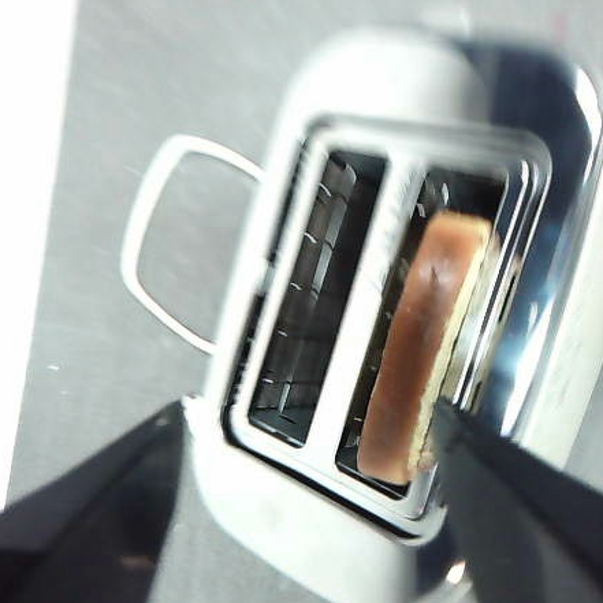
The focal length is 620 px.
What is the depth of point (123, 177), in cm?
64.0
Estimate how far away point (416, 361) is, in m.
0.234
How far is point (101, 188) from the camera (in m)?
0.655
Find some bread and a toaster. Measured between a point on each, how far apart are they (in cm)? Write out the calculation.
Bread: pixel (428, 349), depth ≈ 23.3 cm
Toaster: pixel (572, 308), depth ≈ 25.8 cm
Gap in the image plane ≈ 6.6 cm
Depth gap = 25.8 - 23.3 = 2.5 cm
Distance = √(gap in the image plane² + depth gap²) = √(6.6² + 2.5²) = 7.1 cm
